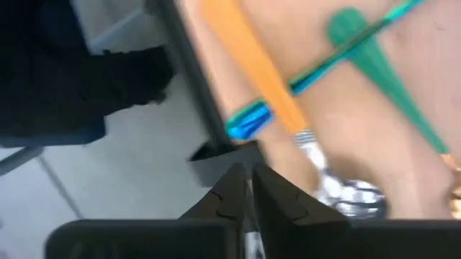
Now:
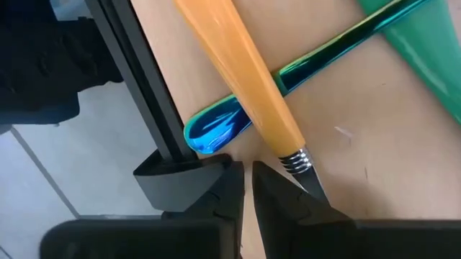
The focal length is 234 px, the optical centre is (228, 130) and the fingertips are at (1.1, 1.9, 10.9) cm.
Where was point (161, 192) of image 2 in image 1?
[209, 172]
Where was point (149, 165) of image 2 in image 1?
[200, 152]
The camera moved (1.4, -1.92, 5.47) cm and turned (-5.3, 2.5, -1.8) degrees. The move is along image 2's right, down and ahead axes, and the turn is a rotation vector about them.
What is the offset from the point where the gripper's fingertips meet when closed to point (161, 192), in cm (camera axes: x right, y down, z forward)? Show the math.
Same point in image 1: (209, 172)
Lens distortion: small
Corrected for the turn = (209, 172) rotated by (5.3, -2.5, 1.8) degrees = (198, 149)
Shift in y = 149 − 192 = -43 px
Pixels from centre = 149 − 130 = 19 px
Depth = (focal length × move down − pixels from centre × move ahead) ÷ shift = (234 × (-1.92) − 19 × 5.47) ÷ (-43) = (-449.28 − 103.93) ÷ (-43) = -553.21 ÷ (-43) = 12.9 cm
Right of the camera = (x − centre x) × depth ÷ focal length = (161 − 228) × 12.9 ÷ 234 = -3.7 cm
Down from the camera = (y − centre y) × depth ÷ focal length = (192 − 130) × 12.9 ÷ 234 = 3.4 cm
From the fingertips = (right, down, depth) − fingertips = (-3.7, 3.4, 12.9) − (1.1, 1.9, 10.9) = (-4.8, 1.5, 2.0) cm
Between the fingers? no
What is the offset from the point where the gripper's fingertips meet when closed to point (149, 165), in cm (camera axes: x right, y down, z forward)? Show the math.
Same point in image 1: (200, 152)
Lens distortion: small
Corrected for the turn = (200, 152) rotated by (5.3, -2.5, 1.8) degrees = (189, 129)
Shift in x = 189 − 149 = 40 px
Pixels from centre = 189 − 228 = -39 px
Depth = (focal length × move right − pixels from centre × move ahead) ÷ shift = (234 × 1.4 − (-39) × 5.47) ÷ 40 = (327.6 − (-213.33)) ÷ 40 = 540.93 ÷ 40 = 13.5 cm
Right of the camera = (x − centre x) × depth ÷ focal length = (149 − 228) × 13.5 ÷ 234 = -4.6 cm
Down from the camera = (y − centre y) × depth ÷ focal length = (165 − 130) × 13.5 ÷ 234 = 2.0 cm
From the fingertips = (right, down, depth) − fingertips = (-4.6, 2.0, 13.5) − (1.1, 1.9, 10.9) = (-5.7, 0.1, 2.6) cm
Between the fingers? no
